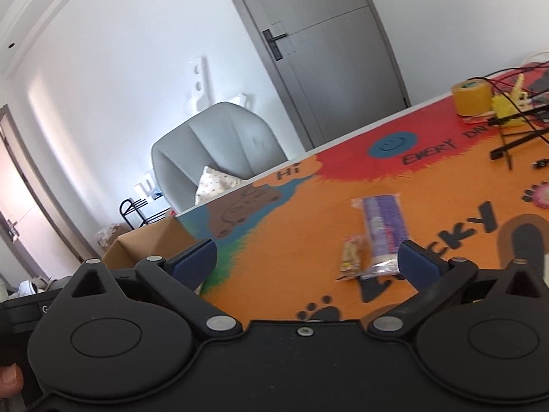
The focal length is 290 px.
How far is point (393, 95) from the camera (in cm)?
201.3
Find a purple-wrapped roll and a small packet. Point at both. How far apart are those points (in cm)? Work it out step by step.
Purple-wrapped roll: pixel (382, 233), depth ~ 28.3 cm
Small packet: pixel (350, 257), depth ~ 28.9 cm
Offset across the image ~ 4.2 cm
Depth offset = 28.9 - 28.3 = 0.6 cm
Distance = sqrt(offset across the image**2 + depth offset**2) = sqrt(4.2**2 + 0.6**2) = 4.2 cm
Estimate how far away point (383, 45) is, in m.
1.848
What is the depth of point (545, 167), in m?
0.268
